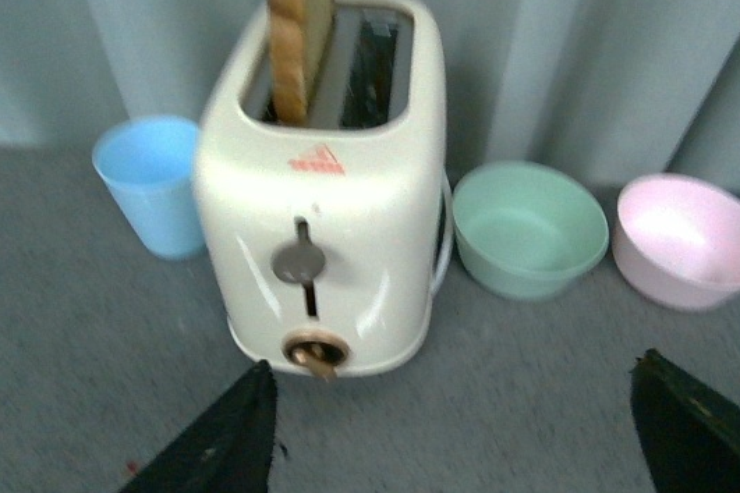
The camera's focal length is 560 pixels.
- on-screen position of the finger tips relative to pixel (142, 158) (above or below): below
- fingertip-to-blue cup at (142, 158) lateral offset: 20.3 centimetres left
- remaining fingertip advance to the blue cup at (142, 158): 32.6 centimetres
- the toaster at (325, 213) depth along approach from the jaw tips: 15.6 centimetres
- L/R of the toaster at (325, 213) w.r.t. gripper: left
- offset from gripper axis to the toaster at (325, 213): 4.2 centimetres left and 4.2 centimetres down
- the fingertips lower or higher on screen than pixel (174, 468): higher
